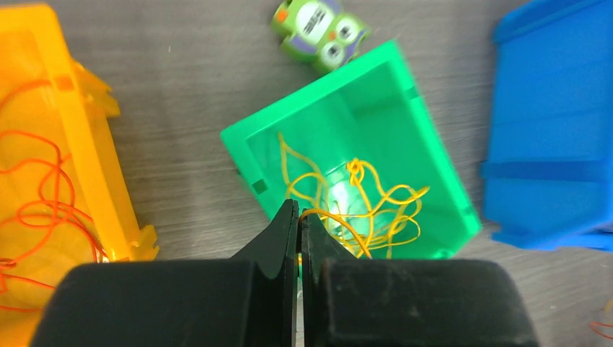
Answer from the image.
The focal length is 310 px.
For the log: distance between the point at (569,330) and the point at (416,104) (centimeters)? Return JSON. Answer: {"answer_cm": 36.8}
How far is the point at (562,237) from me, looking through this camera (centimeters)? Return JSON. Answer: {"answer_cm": 23.6}
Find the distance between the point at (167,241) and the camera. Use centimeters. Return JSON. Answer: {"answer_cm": 22.7}
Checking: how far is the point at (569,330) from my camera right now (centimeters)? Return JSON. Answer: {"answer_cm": 36.1}
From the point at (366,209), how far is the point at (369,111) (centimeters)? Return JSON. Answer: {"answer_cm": 8.5}
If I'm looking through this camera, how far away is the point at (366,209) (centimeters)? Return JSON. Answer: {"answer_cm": 27.1}
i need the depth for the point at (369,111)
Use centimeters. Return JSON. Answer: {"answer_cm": 23.6}
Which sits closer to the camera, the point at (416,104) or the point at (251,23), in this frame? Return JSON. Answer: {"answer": "point at (416,104)"}
